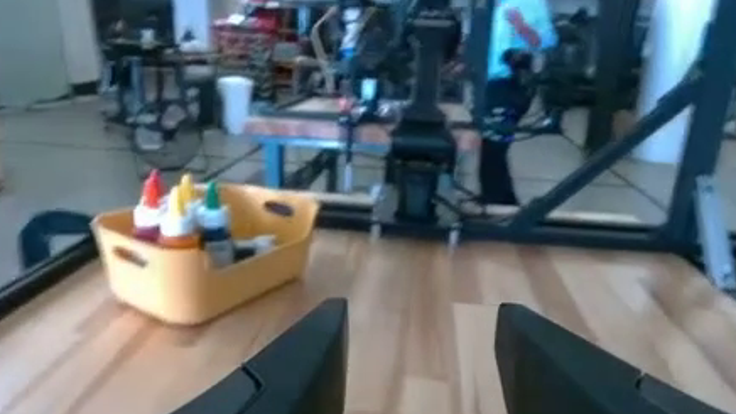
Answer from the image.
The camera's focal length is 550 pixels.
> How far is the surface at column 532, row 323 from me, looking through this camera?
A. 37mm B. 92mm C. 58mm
B
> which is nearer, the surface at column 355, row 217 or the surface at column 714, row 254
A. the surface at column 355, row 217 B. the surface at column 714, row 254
B
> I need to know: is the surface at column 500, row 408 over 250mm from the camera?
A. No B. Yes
B
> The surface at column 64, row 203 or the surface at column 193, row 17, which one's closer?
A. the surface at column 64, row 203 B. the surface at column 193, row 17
A
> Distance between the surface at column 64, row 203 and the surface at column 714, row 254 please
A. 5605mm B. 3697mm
B
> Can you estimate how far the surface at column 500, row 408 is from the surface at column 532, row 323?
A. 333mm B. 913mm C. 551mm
A
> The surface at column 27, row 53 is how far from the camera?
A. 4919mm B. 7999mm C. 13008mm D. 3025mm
A
